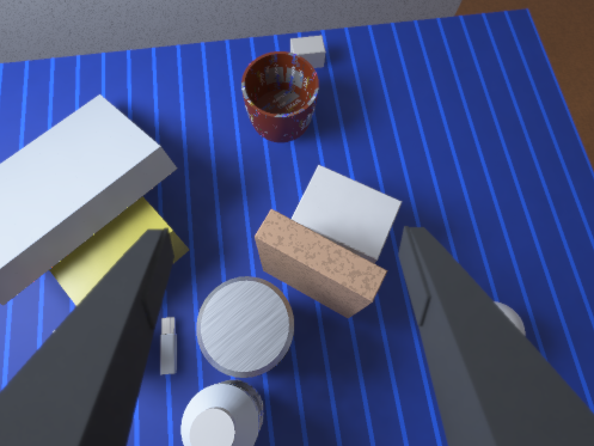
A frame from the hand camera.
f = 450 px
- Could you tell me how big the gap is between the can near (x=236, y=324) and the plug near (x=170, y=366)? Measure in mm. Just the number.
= 38
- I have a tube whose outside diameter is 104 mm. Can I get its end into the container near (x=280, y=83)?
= no
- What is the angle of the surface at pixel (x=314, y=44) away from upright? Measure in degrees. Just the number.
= 90
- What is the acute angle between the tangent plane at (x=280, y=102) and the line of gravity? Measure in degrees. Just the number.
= 90
